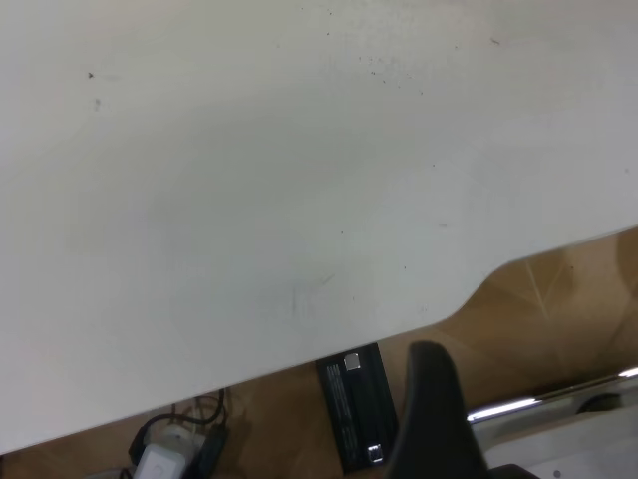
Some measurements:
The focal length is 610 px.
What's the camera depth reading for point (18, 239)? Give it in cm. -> 41.7cm
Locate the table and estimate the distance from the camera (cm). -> (249, 180), 41.8cm
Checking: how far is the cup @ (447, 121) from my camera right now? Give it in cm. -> no cup visible
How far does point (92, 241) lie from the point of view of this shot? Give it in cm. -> 41.6cm
